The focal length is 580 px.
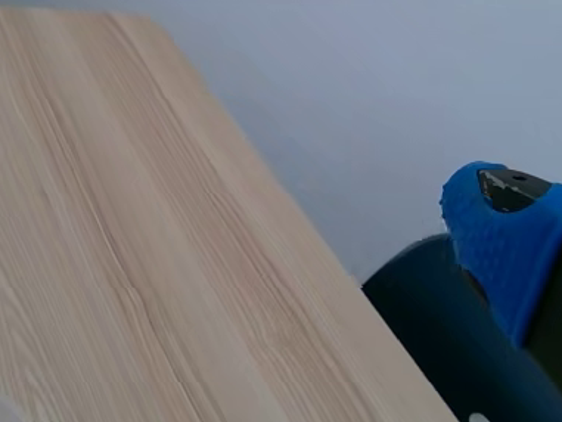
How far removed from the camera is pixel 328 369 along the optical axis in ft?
1.652

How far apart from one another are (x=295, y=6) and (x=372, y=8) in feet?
0.432

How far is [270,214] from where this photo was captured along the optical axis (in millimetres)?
611

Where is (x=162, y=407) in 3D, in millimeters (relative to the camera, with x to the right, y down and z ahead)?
(-85, 142, 425)

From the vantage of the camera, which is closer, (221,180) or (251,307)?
(251,307)

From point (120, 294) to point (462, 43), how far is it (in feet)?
2.299

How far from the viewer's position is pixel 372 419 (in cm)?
48.5

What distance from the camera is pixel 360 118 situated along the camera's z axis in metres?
1.060

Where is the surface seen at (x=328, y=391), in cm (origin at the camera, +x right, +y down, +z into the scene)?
(3.8, 14.8, 48.8)

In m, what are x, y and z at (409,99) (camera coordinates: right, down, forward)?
(0.225, -0.197, 1.012)

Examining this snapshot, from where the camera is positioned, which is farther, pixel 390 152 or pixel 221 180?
pixel 390 152

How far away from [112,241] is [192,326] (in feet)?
0.348

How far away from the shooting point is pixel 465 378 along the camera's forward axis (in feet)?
1.924

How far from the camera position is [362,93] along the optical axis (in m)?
1.031

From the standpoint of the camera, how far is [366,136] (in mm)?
1077

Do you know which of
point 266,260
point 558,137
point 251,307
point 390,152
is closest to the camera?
point 251,307

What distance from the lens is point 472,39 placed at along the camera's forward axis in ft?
2.990

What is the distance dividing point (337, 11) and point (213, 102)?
13.90 inches

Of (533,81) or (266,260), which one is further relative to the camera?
(533,81)

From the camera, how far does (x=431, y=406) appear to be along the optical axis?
0.517 meters

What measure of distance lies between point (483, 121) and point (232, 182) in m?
0.567

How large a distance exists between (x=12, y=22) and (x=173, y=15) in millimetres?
409

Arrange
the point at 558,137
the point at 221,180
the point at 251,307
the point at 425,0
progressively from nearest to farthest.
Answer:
the point at 251,307 < the point at 221,180 < the point at 425,0 < the point at 558,137
